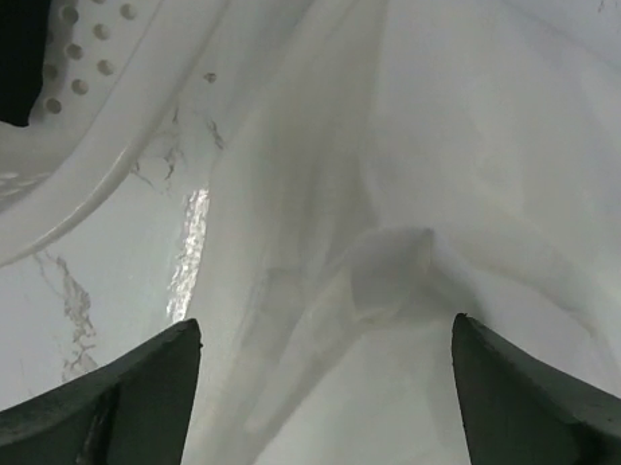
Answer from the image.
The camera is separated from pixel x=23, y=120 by eight inches.
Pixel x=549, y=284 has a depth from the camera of eight inches.
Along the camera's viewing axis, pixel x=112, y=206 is eight inches out.
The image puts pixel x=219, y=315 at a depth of nine inches.
